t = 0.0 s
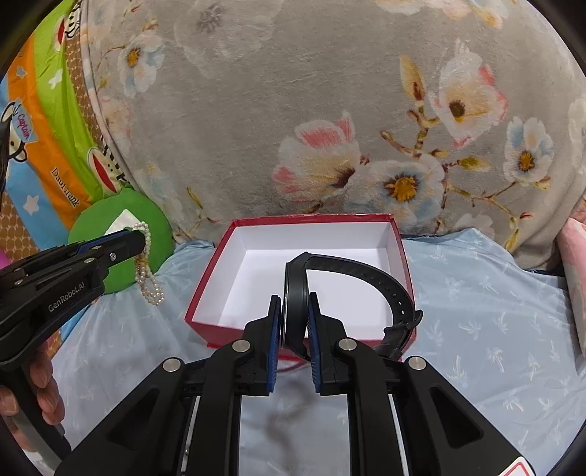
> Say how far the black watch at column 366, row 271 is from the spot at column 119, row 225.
0.665m
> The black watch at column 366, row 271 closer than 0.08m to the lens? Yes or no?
No
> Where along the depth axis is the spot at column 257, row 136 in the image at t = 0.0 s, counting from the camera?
0.384m
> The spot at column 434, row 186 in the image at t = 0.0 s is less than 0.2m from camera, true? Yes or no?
No
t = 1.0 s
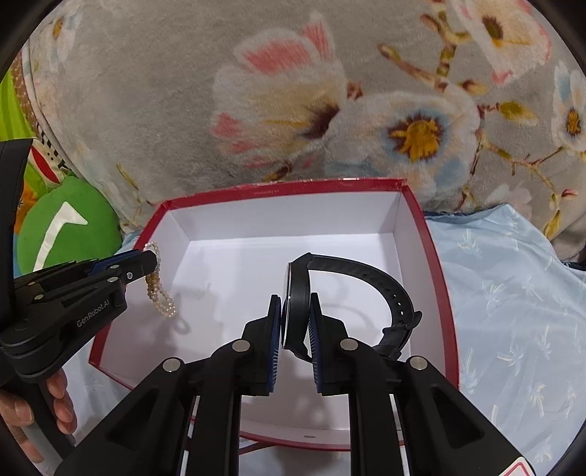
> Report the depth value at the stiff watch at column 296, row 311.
0.104m
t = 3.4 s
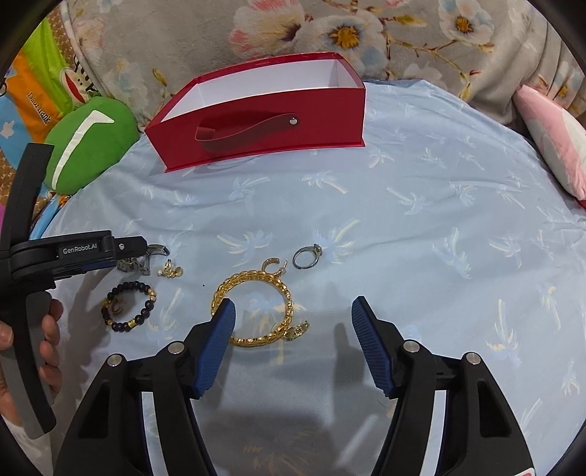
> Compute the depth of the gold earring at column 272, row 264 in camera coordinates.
0.178m
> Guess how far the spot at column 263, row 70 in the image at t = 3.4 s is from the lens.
0.379m
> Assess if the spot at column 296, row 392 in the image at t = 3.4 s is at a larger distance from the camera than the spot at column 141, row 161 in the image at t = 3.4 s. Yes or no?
No
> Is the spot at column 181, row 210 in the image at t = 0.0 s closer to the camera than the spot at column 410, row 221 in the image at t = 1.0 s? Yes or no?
No
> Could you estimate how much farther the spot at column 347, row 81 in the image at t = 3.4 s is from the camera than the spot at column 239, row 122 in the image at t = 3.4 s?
0.053m
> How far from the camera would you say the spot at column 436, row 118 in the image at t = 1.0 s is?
0.194m
